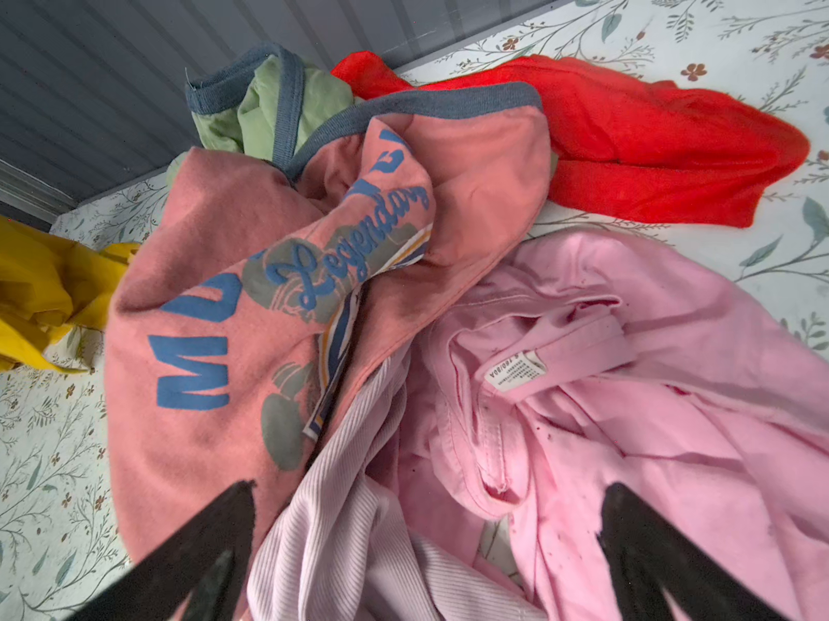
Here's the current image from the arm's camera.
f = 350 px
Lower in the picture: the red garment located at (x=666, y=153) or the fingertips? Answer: the fingertips
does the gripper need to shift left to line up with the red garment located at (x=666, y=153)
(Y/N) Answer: N
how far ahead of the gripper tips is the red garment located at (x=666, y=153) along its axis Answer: 18.1 centimetres
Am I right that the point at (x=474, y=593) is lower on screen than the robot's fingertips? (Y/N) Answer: Y
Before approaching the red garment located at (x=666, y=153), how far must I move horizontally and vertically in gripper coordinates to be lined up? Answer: right by 15.8 centimetres, up by 6.6 centimetres
